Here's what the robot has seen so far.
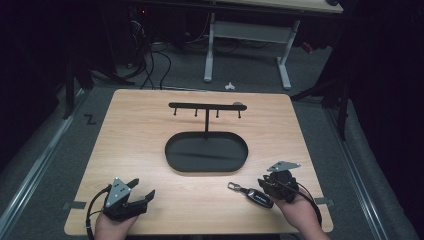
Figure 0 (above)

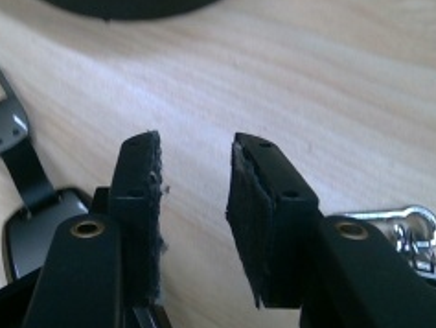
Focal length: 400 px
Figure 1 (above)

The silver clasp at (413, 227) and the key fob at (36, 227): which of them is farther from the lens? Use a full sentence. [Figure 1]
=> As for the silver clasp at (413, 227) and the key fob at (36, 227), the farther away is the silver clasp.
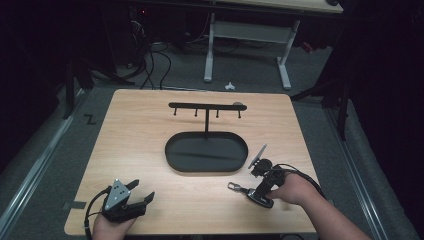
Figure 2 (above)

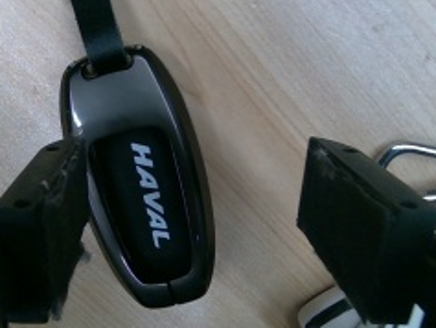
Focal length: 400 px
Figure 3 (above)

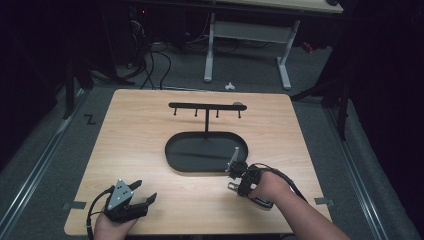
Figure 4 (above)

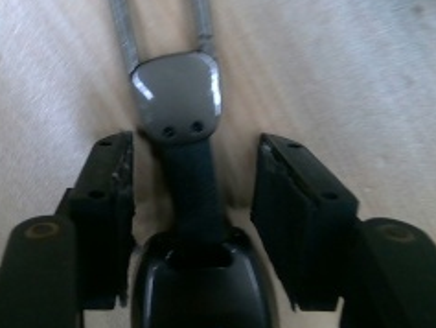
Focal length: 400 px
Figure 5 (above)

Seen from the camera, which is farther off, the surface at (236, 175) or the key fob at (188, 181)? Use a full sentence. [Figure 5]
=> Depth comparison of the surface at (236, 175) and the key fob at (188, 181): the farther is the surface at (236, 175).
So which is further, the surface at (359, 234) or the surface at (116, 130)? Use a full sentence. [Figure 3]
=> Given the surface at (359, 234) and the surface at (116, 130), the farther one from the lens is the surface at (116, 130).
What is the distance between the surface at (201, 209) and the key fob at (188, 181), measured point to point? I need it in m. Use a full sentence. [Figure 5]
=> The surface at (201, 209) and the key fob at (188, 181) sit about 0.007 meters from each other.
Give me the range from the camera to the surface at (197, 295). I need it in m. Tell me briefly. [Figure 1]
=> The depth of the surface at (197, 295) is 0.140 meters.
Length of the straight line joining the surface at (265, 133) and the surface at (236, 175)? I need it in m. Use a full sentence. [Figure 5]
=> The estimated distance from the surface at (236, 175) to the surface at (265, 133) is 0.014 meters.
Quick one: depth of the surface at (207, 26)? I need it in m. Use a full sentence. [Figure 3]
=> The z-distance from the camera to the surface at (207, 26) is 0.128 meters.
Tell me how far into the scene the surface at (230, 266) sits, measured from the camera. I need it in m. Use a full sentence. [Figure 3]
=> From the look of it, the surface at (230, 266) is 0.154 meters from the camera.
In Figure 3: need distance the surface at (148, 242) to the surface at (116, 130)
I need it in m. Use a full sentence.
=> The straight-line distance between the surface at (148, 242) and the surface at (116, 130) is 0.038 meters.
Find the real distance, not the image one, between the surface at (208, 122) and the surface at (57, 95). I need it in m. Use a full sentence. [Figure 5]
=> The direct distance between the surface at (208, 122) and the surface at (57, 95) works out to 0.041 meters.
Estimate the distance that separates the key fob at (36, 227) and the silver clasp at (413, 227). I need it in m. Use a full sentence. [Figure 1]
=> The distance of the key fob at (36, 227) from the silver clasp at (413, 227) is about 0.133 meters.
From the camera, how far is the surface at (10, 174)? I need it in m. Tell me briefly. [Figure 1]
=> The surface at (10, 174) sits 0.143 meters from the camera.
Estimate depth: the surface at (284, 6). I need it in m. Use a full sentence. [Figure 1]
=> The image puts the surface at (284, 6) at a depth of 0.185 meters.
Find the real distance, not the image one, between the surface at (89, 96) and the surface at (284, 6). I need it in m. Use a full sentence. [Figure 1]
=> In the real scene, the surface at (89, 96) and the surface at (284, 6) are separated by 0.097 meters, point to point.
